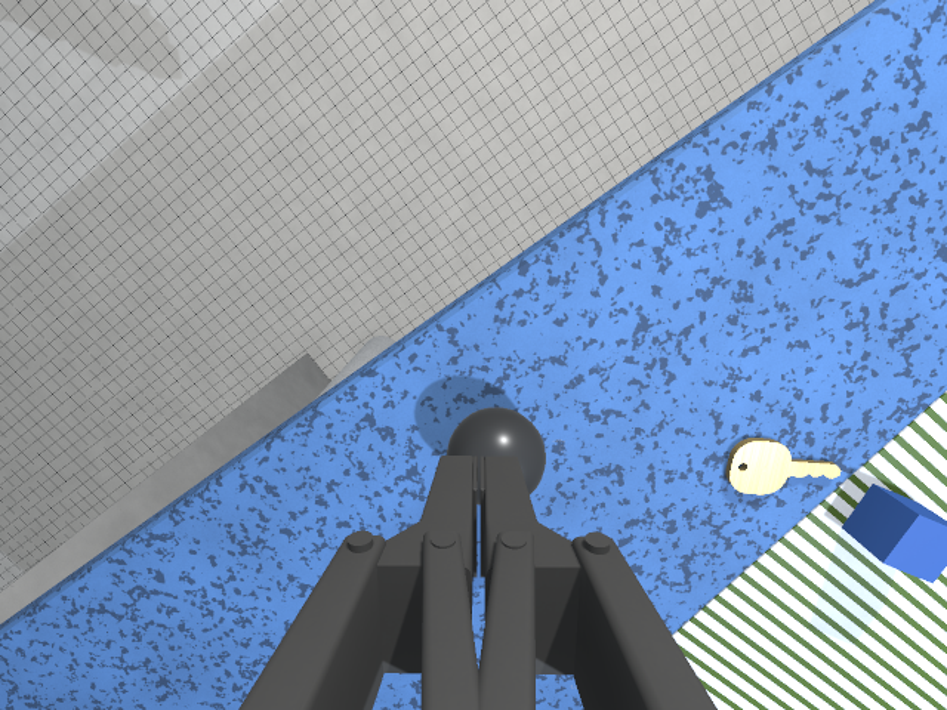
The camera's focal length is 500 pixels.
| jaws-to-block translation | right 17.2 cm / down 5.3 cm / forward 6.2 cm |
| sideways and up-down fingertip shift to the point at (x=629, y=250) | right 6.0 cm / up 5.8 cm |
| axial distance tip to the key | 8.3 cm |
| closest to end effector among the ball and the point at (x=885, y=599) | the ball |
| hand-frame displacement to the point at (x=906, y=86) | right 15.5 cm / up 11.7 cm / forward 8.7 cm |
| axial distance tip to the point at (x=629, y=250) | 8.7 cm |
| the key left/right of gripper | right |
